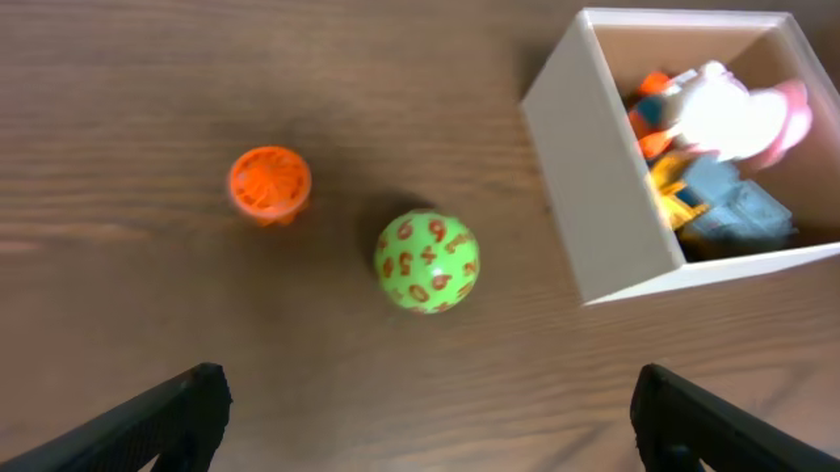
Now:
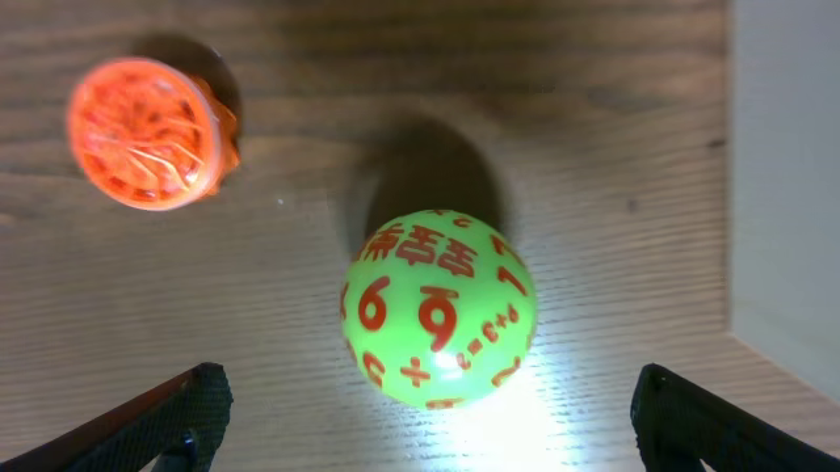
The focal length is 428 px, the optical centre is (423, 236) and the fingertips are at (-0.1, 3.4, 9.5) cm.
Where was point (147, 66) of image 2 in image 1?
[280, 149]
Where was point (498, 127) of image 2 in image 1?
[443, 198]
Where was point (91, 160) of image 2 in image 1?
[237, 187]
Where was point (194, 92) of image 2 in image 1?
[301, 161]
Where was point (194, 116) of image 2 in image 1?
[300, 169]
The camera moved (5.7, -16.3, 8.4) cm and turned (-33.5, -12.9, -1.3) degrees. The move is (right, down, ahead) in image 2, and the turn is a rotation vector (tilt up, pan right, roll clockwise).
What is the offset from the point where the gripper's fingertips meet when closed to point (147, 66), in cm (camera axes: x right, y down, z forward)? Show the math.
Same point in image 1: (280, 149)
Lens distortion: small
Corrected for the turn = (280, 149) rotated by (33.5, 12.9, 1.3) degrees = (357, -179)
Disparity in y = -179 - 66 = -245 px
Pixels from centre = -179 - 236 = -415 px
Depth = (focal length · move down - pixels from centre · move ahead) / disparity = (428 · (-16.3) - (-415) · 8.4) / (-245) = (-6976.4 - (-3486)) / (-245) = -3490.4 / (-245) = 14.2 cm
Right of the camera ≈ -9.3 cm
Down from the camera ≈ -5.8 cm
From the fingertips = (right, down, depth) - fingertips = (-9.3, -5.8, 14.2) - (-0.1, 3.4, 9.5) = (-9.2, -9.2, 4.7) cm
Is that point where the fingertips would close? no
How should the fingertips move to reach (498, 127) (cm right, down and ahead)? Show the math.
Same point in image 1: (443, 198)
Lens distortion: small
Corrected for the turn = (443, 198) rotated by (33.5, 12.9, 1.3) degrees = (570, -114)
Disparity in y = -114 - 127 = -241 px
Pixels from centre = -114 - 236 = -350 px
Depth = (focal length · move down - pixels from centre · move ahead) / disparity = (428 · (-16.3) - (-350) · 8.4) / (-241) = (-6976.4 - (-2940)) / (-241) = -4036.4 / (-241) = 16.7 cm
Right of the camera = (x - centre x) · depth / focal length = (498 - 423) · 16.7 / 428 = 2.9 cm
Down from the camera = (y - centre y) · depth / focal length = (127 - 236) · 16.7 / 428 = -4.3 cm
From the fingertips = (right, down, depth) - fingertips = (2.9, -4.3, 16.7) - (-0.1, 3.4, 9.5) = (3.0, -7.7, 7.2) cm
Is that point where the fingertips would close? no
